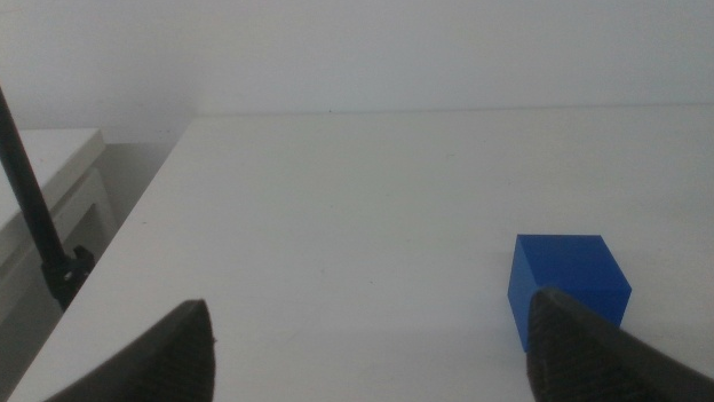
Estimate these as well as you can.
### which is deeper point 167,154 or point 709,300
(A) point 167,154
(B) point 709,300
(A) point 167,154

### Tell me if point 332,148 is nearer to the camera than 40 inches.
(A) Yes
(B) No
(A) Yes

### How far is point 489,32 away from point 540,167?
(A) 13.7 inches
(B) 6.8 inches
(B) 6.8 inches

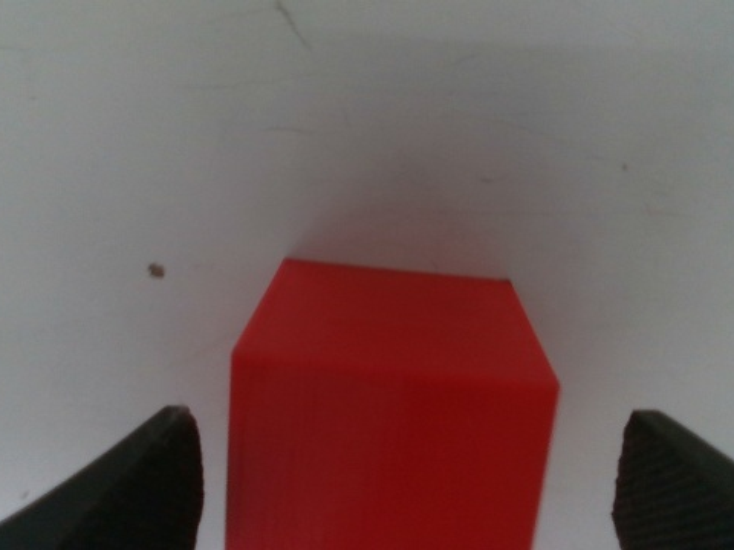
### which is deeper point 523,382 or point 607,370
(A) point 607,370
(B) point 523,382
(A) point 607,370

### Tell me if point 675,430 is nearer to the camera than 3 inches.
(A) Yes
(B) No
(B) No

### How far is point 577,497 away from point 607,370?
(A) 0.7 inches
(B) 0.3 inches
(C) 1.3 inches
(C) 1.3 inches

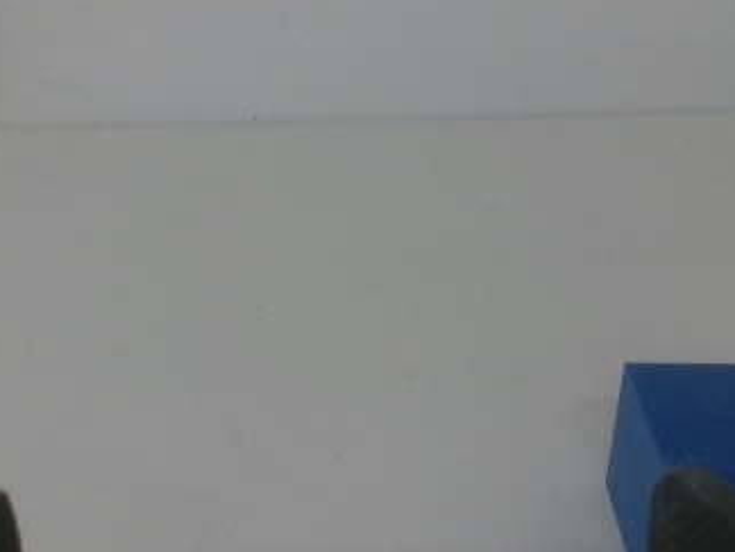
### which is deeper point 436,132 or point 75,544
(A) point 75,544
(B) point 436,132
(B) point 436,132

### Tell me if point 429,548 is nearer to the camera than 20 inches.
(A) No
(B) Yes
(B) Yes

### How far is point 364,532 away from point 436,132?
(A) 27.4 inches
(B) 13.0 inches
(B) 13.0 inches

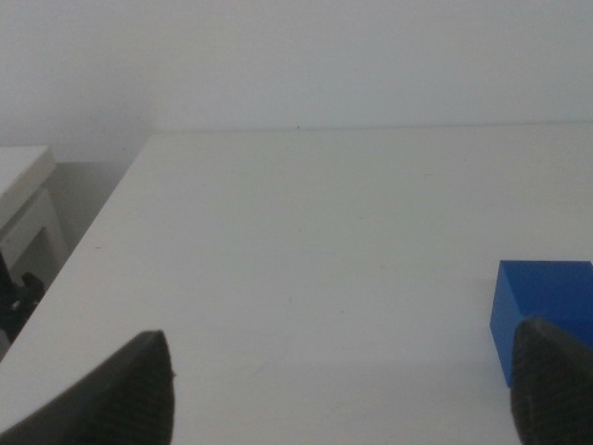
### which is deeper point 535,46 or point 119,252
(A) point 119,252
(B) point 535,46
(B) point 535,46

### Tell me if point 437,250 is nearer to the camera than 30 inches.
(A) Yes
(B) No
(A) Yes

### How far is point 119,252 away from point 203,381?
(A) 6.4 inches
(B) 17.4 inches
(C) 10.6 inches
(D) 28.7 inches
(A) 6.4 inches

